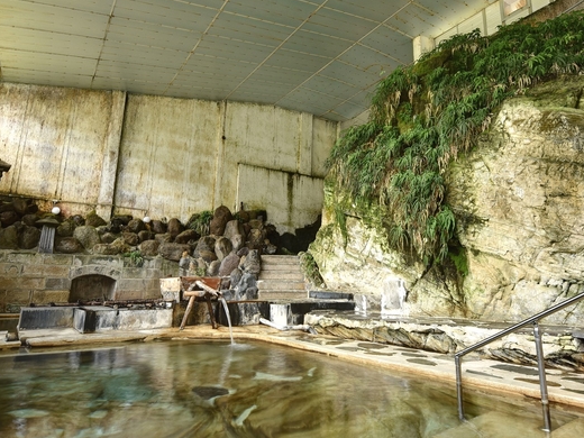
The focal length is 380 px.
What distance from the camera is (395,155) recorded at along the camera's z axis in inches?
320

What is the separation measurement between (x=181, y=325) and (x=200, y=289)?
0.75 meters

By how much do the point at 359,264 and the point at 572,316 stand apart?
4316 mm

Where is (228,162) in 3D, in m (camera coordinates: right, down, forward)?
(-2.42, -2.26, 15.21)

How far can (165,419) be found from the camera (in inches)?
118

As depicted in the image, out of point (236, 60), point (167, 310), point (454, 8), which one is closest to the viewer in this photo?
point (167, 310)

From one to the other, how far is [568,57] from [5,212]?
1422 cm

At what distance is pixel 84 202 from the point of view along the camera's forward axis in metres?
13.3

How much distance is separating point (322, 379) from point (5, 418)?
8.73 ft

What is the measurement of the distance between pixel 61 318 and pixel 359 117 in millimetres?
12653

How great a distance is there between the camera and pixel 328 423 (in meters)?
2.84

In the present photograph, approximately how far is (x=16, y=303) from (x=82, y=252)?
2.04m

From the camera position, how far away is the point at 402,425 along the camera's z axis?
273 cm

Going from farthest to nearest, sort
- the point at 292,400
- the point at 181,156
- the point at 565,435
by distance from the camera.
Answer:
the point at 181,156, the point at 292,400, the point at 565,435

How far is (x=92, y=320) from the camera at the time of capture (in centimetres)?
703

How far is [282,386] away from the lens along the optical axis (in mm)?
3871

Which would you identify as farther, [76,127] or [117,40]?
[76,127]

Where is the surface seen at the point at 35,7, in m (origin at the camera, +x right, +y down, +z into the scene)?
(-5.98, -5.00, 9.31)

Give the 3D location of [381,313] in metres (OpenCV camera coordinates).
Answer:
(1.76, 1.83, 7.33)

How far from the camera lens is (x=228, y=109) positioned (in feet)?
50.3

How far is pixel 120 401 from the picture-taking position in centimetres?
342

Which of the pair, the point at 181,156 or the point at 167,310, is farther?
the point at 181,156

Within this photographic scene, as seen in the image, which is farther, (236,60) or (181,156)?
(181,156)
